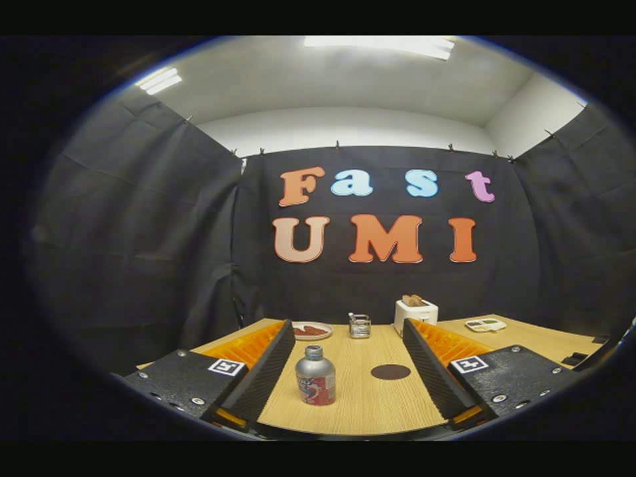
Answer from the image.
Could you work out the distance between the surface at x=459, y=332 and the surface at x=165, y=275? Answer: The distance is about 128.8 cm.
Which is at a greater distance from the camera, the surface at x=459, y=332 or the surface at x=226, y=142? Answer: The farther one is the surface at x=226, y=142.
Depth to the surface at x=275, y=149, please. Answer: 158.5 cm or so.
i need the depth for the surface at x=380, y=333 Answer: Somewhere near 78.6 cm.
